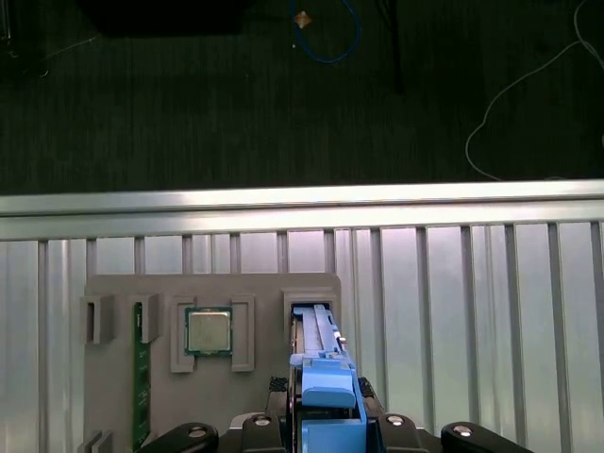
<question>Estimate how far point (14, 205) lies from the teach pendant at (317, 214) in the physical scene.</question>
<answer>The camera can't see the teach pendant from here.</answer>
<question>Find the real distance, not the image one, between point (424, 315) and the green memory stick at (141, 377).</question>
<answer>Between point (424, 315) and the green memory stick at (141, 377), the distance is 23.3 cm.</answer>
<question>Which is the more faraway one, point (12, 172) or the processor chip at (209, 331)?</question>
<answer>Measured from the camera, the farther of point (12, 172) and the processor chip at (209, 331) is point (12, 172).</answer>
